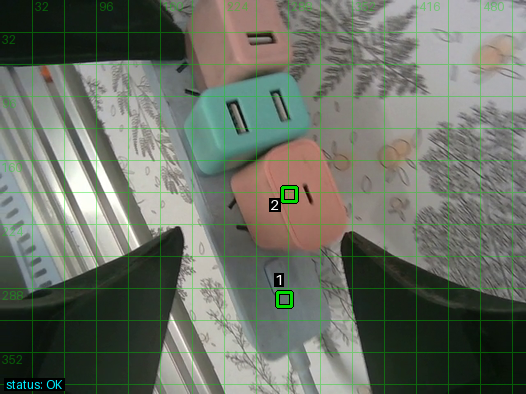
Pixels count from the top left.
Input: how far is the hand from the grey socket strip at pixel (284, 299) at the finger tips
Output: 0.032 m
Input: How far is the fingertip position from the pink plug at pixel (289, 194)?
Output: 0.038 m
